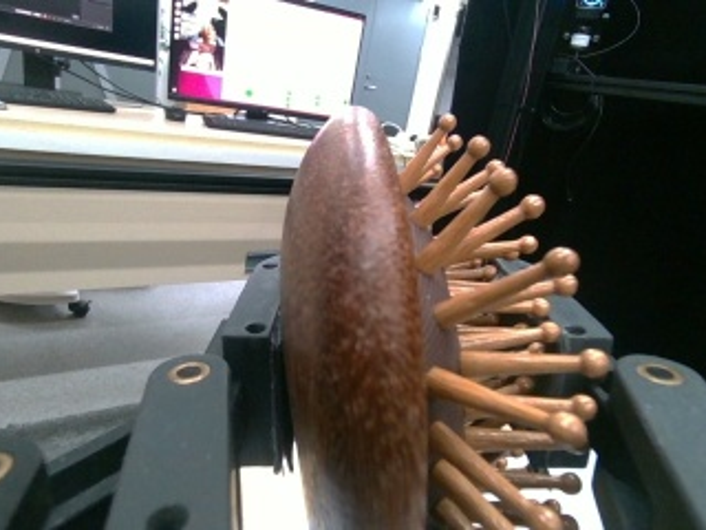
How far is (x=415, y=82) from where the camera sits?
199.75 inches

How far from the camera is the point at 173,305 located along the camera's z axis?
6.055 ft

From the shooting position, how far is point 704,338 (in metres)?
1.086

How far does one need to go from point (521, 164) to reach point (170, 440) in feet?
4.505

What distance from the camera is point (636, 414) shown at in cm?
6.8

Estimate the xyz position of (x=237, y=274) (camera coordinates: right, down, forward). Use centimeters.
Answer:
(-34.8, 3.0, 142.6)

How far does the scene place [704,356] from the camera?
1088mm

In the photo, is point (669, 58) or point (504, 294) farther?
point (669, 58)

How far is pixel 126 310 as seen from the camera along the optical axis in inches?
68.81

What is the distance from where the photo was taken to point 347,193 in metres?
0.075

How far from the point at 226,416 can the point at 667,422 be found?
0.060m

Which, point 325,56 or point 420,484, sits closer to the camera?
point 420,484

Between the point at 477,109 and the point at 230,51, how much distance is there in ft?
2.562

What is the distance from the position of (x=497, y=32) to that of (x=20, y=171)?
107.6cm

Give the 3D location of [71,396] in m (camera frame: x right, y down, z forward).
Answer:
(-0.773, 0.361, 1.292)

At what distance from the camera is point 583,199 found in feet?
4.310

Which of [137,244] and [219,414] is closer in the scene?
[219,414]

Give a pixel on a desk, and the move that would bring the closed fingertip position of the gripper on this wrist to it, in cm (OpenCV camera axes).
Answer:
[43, 208], offset (-72.6, -13.8, 97.5)
